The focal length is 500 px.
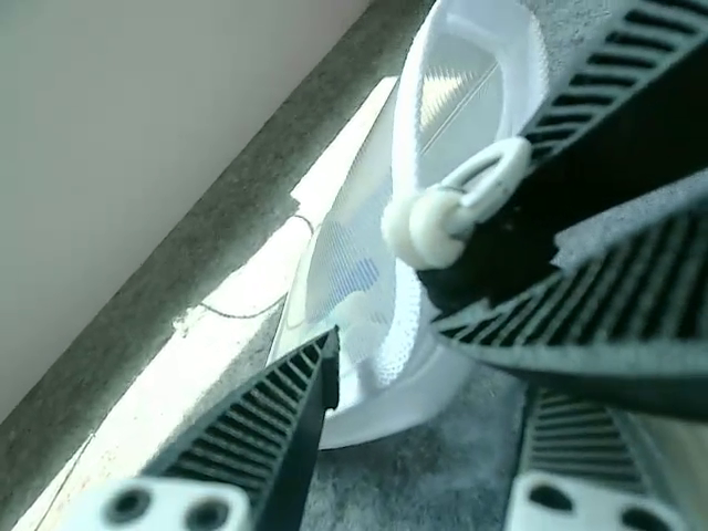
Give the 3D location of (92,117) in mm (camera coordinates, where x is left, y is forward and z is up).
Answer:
(212, 405, 119)

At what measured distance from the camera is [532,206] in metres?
0.097

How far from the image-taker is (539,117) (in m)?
0.094

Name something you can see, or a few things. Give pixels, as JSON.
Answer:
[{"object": "pouch", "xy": [465, 90]}]

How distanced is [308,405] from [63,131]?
38.7 cm

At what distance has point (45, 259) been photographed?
0.412 meters

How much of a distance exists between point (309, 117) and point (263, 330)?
236 mm

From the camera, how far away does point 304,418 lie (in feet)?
0.336

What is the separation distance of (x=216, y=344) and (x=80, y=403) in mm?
129

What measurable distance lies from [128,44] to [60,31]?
0.166ft

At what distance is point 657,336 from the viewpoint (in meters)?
0.056

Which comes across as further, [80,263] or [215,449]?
[80,263]

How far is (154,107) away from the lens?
43.6 centimetres

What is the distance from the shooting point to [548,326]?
73 mm

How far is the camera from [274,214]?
0.410m

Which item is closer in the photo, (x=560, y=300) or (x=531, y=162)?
(x=560, y=300)

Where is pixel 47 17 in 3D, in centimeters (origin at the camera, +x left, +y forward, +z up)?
(22.6, 36.5, 18.2)

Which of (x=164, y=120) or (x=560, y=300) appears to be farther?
(x=164, y=120)
